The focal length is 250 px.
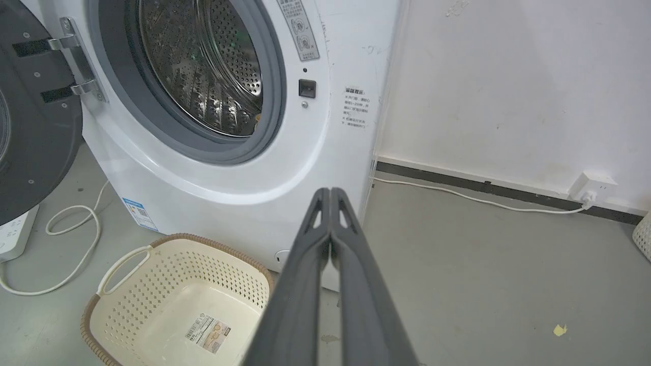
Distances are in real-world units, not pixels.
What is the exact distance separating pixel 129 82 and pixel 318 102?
0.372 meters

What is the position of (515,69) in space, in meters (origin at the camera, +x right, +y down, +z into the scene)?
(0.521, -0.354, 0.667)

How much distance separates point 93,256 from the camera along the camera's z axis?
2.233 ft

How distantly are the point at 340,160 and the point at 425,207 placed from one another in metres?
0.596

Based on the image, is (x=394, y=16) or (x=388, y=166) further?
(x=388, y=166)

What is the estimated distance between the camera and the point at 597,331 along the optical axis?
1.876 ft

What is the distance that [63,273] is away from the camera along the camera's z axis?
0.644 m

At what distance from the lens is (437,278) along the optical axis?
670 mm

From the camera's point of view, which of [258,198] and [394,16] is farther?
[258,198]

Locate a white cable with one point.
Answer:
(99, 231)

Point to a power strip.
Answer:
(15,231)

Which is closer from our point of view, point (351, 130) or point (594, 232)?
point (351, 130)

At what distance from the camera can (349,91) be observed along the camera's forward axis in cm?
30.0

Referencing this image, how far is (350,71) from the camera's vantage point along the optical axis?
28.6 centimetres

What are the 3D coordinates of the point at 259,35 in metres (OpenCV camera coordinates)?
(-0.083, -0.203, 0.306)

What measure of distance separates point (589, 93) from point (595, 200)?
36.3 centimetres

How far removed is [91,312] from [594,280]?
120.9 centimetres

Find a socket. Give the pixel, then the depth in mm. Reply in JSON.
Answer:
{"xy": [592, 185], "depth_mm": 751}

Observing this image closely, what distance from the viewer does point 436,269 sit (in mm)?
693

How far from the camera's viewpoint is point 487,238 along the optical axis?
770 mm
